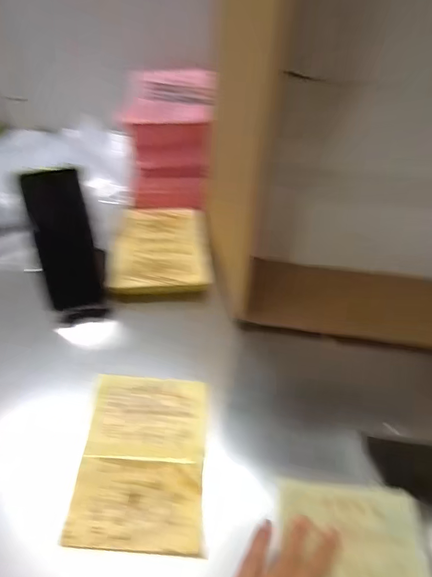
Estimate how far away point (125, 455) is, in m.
0.347
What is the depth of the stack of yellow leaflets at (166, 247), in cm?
52.1
